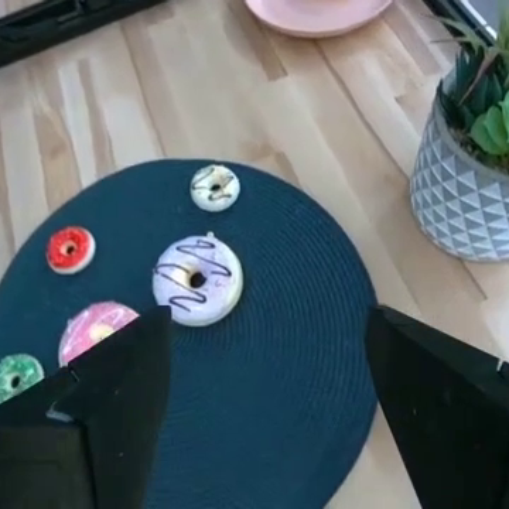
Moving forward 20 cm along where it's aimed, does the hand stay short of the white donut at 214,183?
Yes

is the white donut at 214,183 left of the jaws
Yes

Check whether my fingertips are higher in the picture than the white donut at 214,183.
No.

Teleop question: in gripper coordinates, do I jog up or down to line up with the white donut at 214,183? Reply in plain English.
Shift down.

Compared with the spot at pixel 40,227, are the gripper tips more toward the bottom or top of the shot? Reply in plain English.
The gripper tips are closer to the bottom edge than the spot at pixel 40,227.

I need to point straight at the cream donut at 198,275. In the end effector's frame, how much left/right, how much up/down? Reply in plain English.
Move the gripper 4.4 cm to the left and 11.4 cm down.

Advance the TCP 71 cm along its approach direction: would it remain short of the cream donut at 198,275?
No

